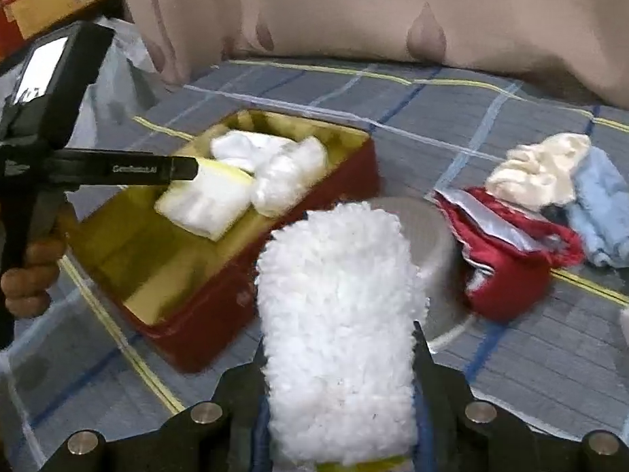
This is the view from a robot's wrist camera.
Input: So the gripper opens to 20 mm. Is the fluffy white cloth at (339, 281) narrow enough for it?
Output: No
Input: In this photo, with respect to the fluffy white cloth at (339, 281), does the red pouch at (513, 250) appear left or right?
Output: Right
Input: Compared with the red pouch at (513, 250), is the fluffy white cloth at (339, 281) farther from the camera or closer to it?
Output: Closer
